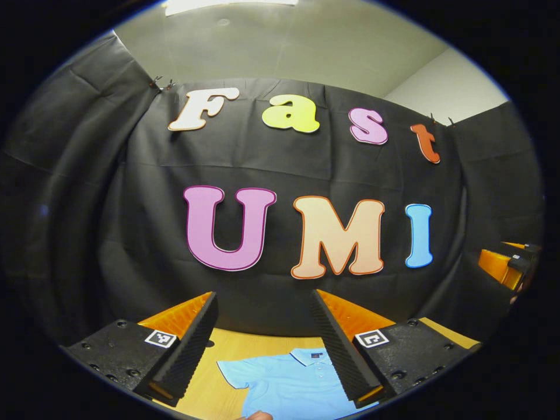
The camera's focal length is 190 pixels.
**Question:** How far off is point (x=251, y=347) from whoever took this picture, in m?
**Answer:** About 0.459 meters from the camera.

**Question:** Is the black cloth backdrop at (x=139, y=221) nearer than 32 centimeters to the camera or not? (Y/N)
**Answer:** N

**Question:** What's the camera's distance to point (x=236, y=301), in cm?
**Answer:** Looks like 54.4 centimeters.

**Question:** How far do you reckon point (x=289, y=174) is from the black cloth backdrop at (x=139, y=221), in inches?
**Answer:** ~22.8 inches

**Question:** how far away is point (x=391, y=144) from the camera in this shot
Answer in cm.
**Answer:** 64.8 centimeters from the camera.

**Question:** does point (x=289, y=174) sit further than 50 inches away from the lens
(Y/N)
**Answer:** N

